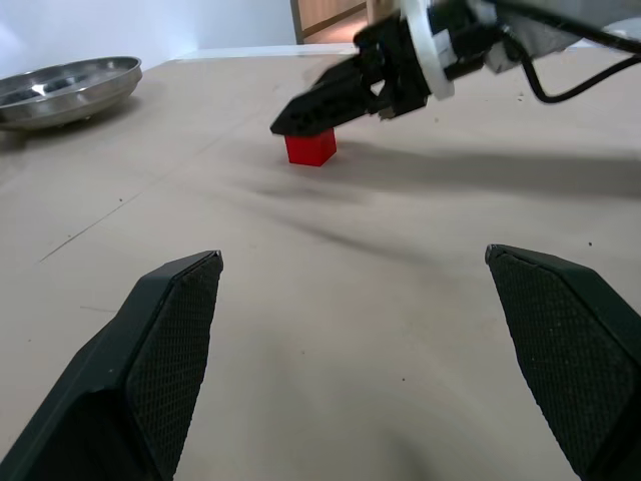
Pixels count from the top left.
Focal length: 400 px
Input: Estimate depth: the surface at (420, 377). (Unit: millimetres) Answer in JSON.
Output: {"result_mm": 156}
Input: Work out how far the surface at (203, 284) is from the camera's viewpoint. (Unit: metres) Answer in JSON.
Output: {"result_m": 0.092}
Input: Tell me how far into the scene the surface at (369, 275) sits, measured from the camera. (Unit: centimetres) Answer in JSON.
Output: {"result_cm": 20.8}
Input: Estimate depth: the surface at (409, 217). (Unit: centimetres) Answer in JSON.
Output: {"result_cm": 24.3}
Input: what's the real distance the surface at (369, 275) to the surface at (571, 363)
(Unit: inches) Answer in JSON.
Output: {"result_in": 5.5}
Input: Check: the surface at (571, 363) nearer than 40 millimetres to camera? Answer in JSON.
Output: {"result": false}
